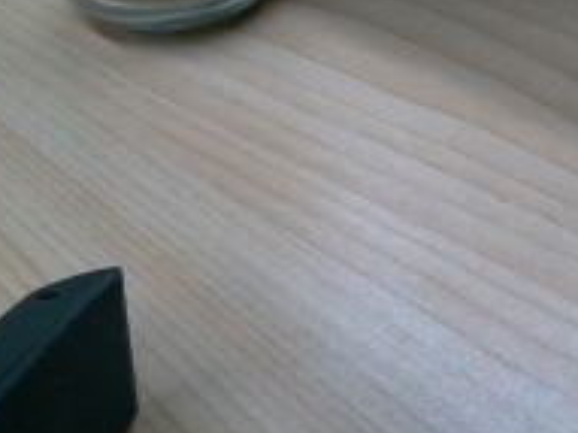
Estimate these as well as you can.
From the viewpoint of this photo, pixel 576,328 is 14.0 centimeters away.
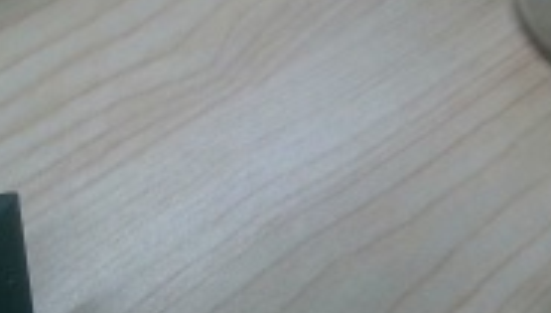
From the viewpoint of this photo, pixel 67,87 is 16.5 centimeters away.
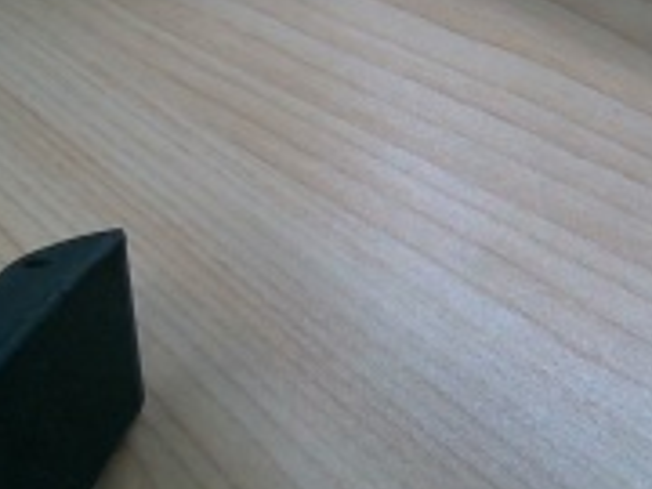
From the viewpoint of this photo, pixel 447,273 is 14.8 centimeters away.
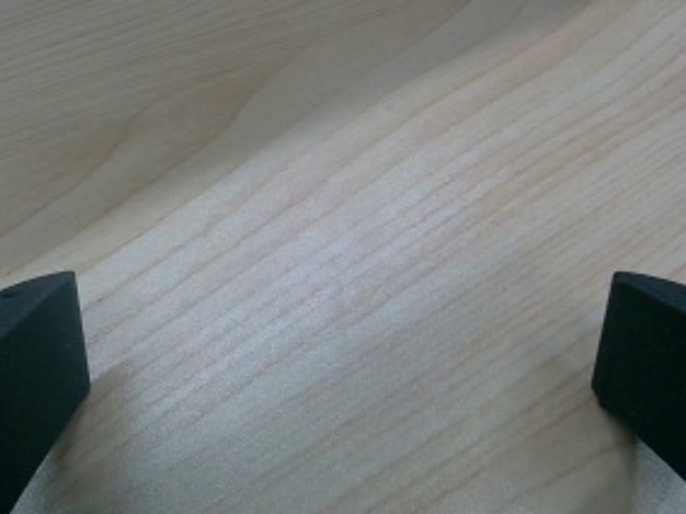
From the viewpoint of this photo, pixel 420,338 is 13.2 centimeters away.
